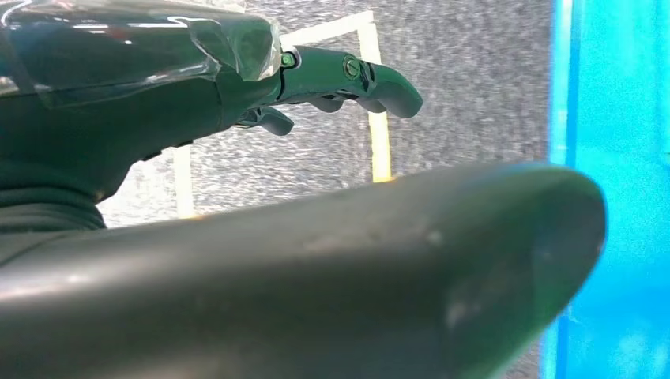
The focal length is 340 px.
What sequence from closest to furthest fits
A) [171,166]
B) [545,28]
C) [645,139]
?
[645,139] → [545,28] → [171,166]

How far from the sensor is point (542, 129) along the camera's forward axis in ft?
1.164

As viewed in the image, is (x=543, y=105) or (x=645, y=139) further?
(x=543, y=105)

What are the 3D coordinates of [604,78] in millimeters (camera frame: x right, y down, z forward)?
(175, -75, 221)

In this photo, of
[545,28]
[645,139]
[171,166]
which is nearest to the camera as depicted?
[645,139]

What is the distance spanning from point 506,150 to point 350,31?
225 millimetres

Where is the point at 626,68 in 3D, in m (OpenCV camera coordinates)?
(0.185, -0.080, 0.215)

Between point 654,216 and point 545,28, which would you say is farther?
point 545,28

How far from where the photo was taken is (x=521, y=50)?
352 mm

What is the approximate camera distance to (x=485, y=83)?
367 millimetres

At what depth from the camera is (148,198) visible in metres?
0.504

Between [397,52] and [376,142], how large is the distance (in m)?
0.105

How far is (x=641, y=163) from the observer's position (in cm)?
21.9

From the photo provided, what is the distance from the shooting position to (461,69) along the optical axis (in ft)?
1.221

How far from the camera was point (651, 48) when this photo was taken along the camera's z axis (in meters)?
0.210

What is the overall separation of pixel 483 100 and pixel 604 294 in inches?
8.67

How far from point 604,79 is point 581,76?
0.013 metres

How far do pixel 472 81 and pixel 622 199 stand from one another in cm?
19.7

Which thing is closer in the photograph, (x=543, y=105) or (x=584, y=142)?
(x=584, y=142)

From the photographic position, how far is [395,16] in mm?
386

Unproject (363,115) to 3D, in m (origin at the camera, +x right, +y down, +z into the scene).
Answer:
(0.032, -0.092, 0.406)

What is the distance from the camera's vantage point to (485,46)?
362 millimetres
